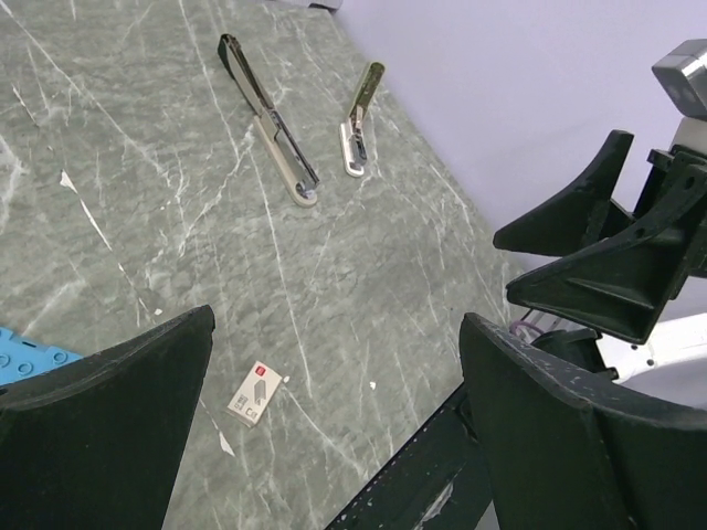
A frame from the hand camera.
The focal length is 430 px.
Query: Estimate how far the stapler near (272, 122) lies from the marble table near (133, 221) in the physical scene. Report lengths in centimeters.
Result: 23.8
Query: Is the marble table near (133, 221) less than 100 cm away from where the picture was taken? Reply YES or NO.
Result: YES
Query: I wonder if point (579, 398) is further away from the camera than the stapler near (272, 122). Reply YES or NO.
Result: NO
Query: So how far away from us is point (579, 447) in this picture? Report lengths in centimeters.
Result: 6.9
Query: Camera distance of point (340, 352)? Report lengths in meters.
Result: 0.496
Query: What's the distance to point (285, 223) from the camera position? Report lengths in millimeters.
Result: 545
